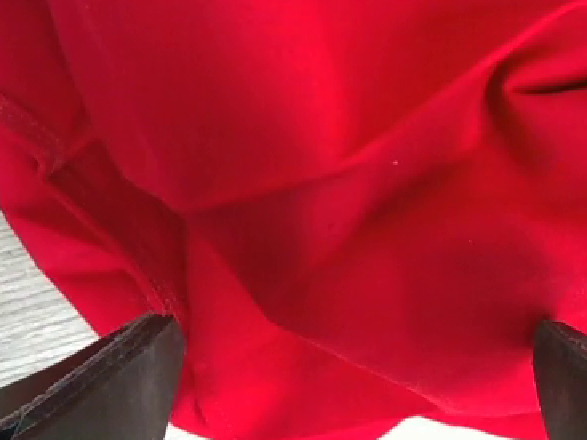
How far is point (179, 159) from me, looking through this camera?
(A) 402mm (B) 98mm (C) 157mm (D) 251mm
C

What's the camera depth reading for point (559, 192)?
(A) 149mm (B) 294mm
A

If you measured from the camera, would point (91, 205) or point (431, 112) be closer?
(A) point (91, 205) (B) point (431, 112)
B

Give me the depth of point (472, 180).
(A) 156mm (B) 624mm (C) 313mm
A

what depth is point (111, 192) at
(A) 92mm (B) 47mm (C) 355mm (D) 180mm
D

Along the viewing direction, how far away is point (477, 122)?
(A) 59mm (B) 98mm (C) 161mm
C

